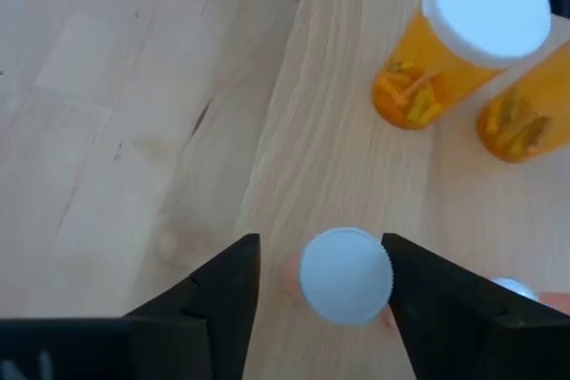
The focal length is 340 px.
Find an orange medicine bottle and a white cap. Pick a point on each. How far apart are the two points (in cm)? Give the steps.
Orange medicine bottle: pixel (469, 37), depth: about 11.4 cm
White cap: pixel (492, 31), depth: about 11.6 cm
Offset across the image: about 1.0 cm
Depth offset = 11.6 - 11.4 = 0.2 cm
Straight-line distance = sqrt(offset across the image^2 + depth offset^2) = sqrt(1.0^2 + 0.2^2) = 1.0 cm
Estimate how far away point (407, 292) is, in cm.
8.2
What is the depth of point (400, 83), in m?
0.158
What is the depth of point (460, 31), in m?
0.114
